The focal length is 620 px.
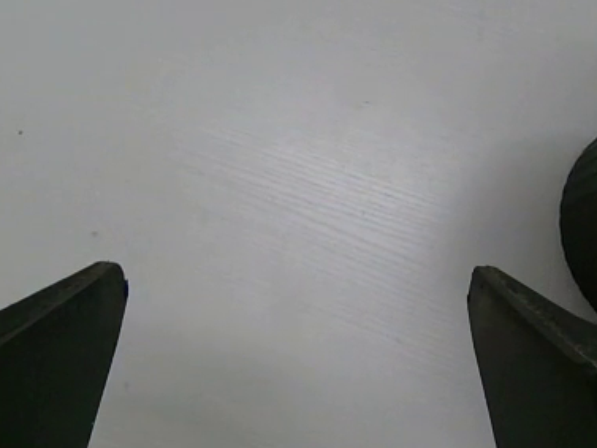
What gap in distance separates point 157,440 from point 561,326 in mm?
363

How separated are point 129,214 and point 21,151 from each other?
0.088 metres

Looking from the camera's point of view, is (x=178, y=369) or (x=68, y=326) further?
(x=178, y=369)

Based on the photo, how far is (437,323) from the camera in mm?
441

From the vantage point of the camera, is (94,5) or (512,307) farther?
(94,5)

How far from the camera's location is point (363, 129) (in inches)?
18.14

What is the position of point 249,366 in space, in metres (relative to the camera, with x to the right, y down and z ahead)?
(-0.033, 0.096, 0.425)

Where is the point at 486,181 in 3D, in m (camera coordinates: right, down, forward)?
(0.142, -0.032, 0.462)

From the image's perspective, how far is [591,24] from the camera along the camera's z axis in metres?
0.493

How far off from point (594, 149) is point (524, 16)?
12.6 centimetres

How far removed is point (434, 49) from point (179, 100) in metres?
0.199

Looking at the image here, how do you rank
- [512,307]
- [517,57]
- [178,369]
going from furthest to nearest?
[517,57], [178,369], [512,307]

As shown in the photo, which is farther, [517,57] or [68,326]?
[517,57]

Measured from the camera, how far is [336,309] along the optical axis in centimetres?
43.7

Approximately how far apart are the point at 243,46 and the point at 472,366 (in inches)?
11.30

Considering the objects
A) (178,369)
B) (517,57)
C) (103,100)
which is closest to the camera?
(178,369)

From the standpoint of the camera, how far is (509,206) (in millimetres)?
460

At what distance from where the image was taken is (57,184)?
436 millimetres

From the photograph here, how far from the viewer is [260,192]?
447mm

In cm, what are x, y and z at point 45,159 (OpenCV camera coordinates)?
(-17.7, -4.6, 43.8)

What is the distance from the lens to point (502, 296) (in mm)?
121

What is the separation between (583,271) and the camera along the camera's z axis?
0.436 meters

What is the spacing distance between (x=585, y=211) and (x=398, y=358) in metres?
0.166
